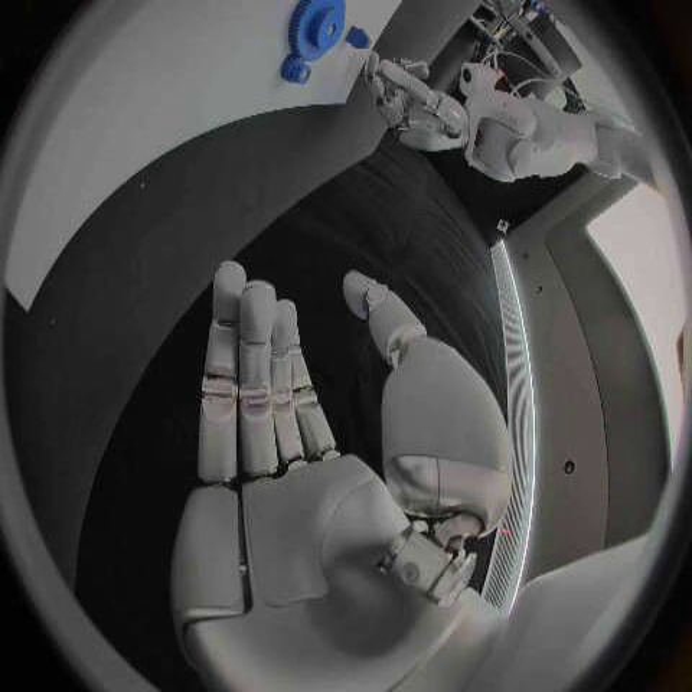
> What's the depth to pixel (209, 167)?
I'd estimate 4.8 inches.
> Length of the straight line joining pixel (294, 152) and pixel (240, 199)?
roughly 4.1 inches
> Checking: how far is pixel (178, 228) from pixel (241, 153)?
Straight line: 3.4 inches.
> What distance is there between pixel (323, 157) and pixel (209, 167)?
~11.1 inches
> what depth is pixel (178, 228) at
It's about 5.2 inches away.
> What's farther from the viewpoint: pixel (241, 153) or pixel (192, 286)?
My answer is pixel (192, 286).
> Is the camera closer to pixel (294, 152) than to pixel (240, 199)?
no
